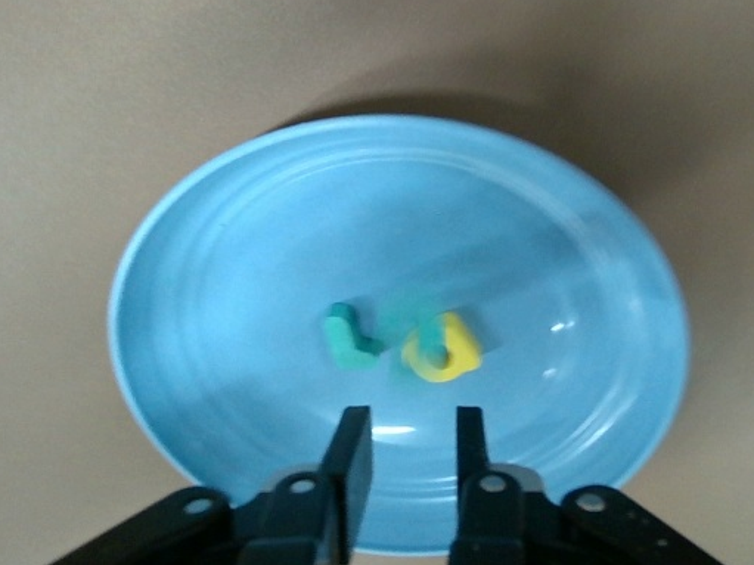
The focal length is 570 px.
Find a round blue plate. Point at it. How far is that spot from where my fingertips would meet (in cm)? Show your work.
Where the fingertips would meet: at (411, 439), depth ≈ 16.4 cm
Round blue plate: at (405, 217), depth ≈ 19.1 cm
Ahead = object depth - fingertip depth = 19.1 - 16.4 = 2.7 cm
Right of the fingertips ≈ -0.4 cm
Down from the fingertips ≈ -6.4 cm
Distance = √(ahead² + right² + down²) = √(2.7² + (-0.4)² + (-6.4)²) = 7.0 cm
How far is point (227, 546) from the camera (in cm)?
10.6
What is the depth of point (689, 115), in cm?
17.9
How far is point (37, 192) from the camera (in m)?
0.193
